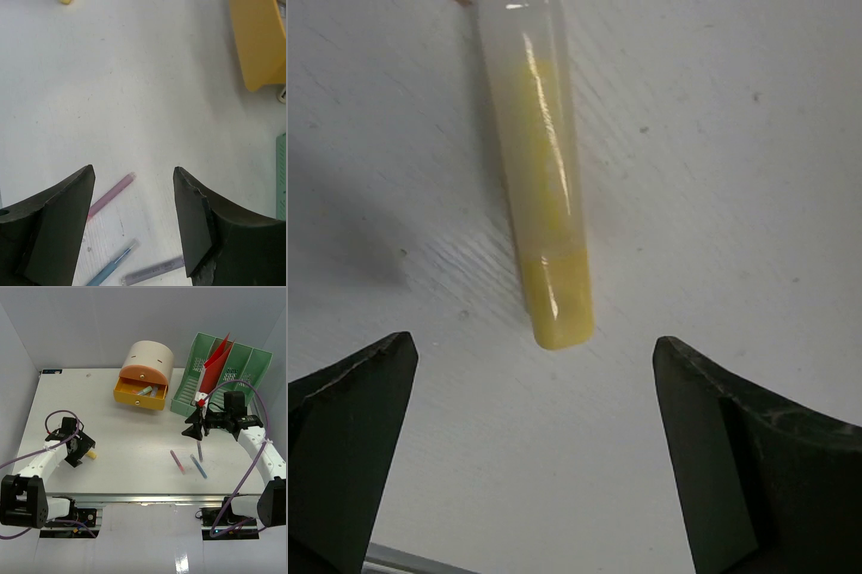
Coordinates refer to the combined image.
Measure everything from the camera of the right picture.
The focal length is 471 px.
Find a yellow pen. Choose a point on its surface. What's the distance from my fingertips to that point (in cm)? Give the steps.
Where the fingertips would meet: at (532, 344), depth ≈ 14.9 cm
Yellow pen: at (540, 179), depth ≈ 14.2 cm
Forward = object depth - fingertip depth = 14.2 - 14.9 = -0.7 cm
Right of the fingertips ≈ 0.3 cm
Down from the fingertips ≈ -5.0 cm
Distance = sqrt(forward^2 + right^2 + down^2) = sqrt((-0.7)^2 + 0.3^2 + (-5.0)^2) = 5.1 cm
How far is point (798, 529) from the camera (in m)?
0.064
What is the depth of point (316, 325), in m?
0.163
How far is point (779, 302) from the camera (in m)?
0.216
